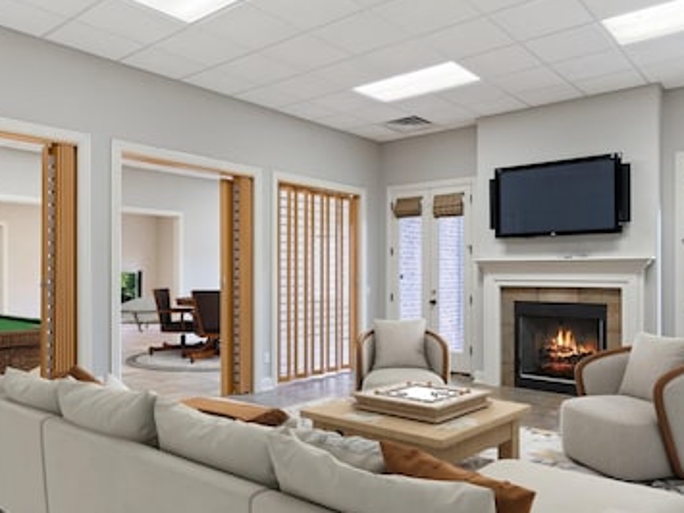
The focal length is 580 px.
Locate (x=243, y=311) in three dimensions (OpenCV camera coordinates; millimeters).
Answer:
(-1015, 580, 6120)

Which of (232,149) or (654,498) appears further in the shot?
(232,149)

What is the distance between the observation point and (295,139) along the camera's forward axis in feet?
21.9

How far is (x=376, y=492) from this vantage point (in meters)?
1.38

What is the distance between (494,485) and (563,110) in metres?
5.47

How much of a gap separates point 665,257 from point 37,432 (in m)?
5.39

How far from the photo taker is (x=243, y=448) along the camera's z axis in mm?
1775

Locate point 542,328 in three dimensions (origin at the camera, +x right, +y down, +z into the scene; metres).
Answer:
(2.23, 0.80, 6.27)

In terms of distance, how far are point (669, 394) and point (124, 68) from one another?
4885mm

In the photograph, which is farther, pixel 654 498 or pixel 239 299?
pixel 239 299

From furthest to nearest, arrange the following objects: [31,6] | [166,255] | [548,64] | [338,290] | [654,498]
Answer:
[166,255] → [338,290] → [548,64] → [31,6] → [654,498]

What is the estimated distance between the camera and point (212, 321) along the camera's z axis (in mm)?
8415

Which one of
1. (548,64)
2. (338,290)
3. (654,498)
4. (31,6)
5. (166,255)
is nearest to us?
(654,498)

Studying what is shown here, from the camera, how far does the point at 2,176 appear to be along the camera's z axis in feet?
30.6

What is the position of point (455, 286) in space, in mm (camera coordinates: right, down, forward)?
(1444, 379, 7204)

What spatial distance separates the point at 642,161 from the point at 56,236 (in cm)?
532

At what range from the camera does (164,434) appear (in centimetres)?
204

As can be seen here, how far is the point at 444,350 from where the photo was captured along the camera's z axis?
488cm

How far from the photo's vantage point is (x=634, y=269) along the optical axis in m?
5.42

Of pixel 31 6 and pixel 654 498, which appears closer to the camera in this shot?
pixel 654 498

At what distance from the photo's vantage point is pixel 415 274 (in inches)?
297

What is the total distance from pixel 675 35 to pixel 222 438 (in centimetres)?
445

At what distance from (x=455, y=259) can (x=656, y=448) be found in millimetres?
4070
